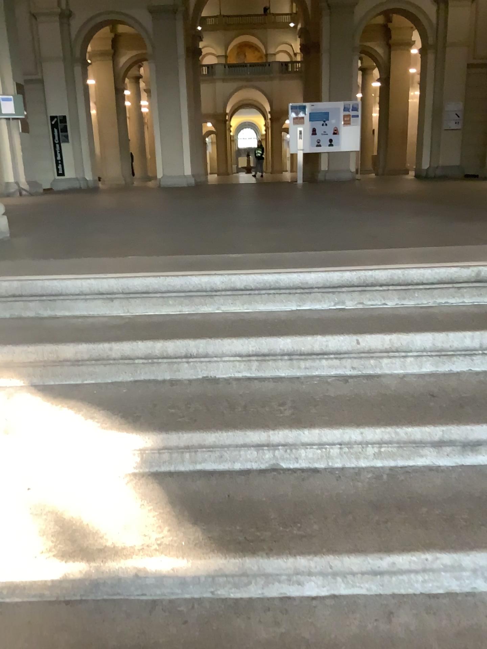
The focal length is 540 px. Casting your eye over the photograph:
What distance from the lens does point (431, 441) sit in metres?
1.43

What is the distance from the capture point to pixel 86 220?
149 inches

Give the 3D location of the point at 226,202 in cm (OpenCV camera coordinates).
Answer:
(-14, -96, 455)

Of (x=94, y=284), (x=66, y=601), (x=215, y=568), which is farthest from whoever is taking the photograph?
(x=94, y=284)

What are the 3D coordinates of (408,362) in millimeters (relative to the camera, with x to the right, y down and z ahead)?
(522, 142, 1703)

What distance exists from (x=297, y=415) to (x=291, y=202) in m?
3.21

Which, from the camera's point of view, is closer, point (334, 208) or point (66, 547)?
point (66, 547)

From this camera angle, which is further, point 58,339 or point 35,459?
point 58,339

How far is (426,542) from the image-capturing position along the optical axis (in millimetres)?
1202

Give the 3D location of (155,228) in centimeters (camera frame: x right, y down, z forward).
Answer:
(-53, -54, 328)

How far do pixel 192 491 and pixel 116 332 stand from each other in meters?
0.61

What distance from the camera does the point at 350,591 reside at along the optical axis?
4.02ft

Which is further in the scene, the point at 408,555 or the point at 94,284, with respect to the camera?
the point at 94,284

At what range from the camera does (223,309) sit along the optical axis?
1.92 m

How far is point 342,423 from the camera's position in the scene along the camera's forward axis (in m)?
1.45

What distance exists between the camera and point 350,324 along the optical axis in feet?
5.78

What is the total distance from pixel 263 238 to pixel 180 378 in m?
1.24

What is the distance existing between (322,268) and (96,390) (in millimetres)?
896

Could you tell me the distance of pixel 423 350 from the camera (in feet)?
5.59

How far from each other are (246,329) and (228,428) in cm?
42

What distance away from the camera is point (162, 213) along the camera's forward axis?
13.3 ft

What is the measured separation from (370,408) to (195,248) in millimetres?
1283

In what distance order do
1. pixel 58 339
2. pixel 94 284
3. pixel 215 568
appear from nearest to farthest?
1. pixel 215 568
2. pixel 58 339
3. pixel 94 284
